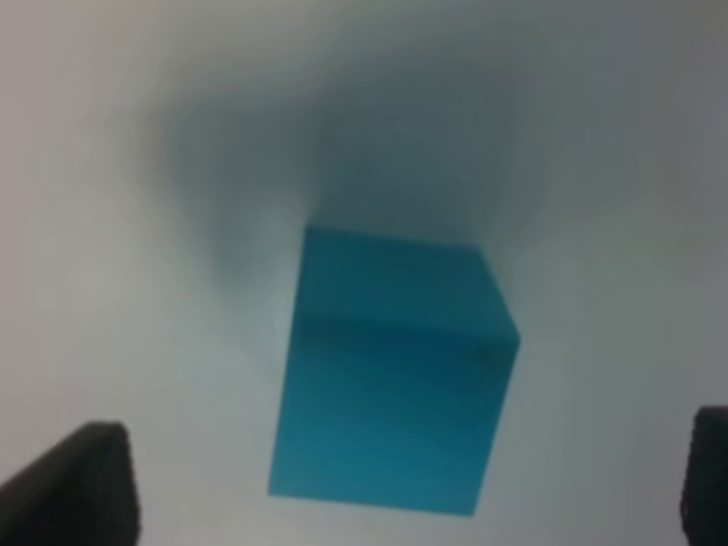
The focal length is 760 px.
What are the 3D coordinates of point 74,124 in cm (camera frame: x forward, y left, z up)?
(15.7, 5.9, 3.0)

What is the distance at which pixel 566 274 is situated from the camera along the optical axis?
0.172 metres

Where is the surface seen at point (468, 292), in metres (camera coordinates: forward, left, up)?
(0.149, -0.021, -0.004)

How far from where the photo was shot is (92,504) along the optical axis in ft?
0.344

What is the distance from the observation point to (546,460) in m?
0.189

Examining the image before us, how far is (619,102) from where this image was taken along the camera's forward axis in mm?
160

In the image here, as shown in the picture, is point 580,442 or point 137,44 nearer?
point 137,44

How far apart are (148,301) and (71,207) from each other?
2.6 cm

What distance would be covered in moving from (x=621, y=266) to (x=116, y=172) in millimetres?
113

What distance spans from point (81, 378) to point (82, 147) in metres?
0.054

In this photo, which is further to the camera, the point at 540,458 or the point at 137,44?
the point at 540,458

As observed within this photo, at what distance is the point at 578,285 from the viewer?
0.173 meters

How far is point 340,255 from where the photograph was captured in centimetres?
15.5

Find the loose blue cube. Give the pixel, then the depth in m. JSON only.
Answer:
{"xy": [393, 370], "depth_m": 0.130}

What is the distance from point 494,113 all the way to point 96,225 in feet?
0.289

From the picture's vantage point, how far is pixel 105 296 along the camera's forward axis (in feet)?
0.557

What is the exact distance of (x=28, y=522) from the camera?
0.292 feet
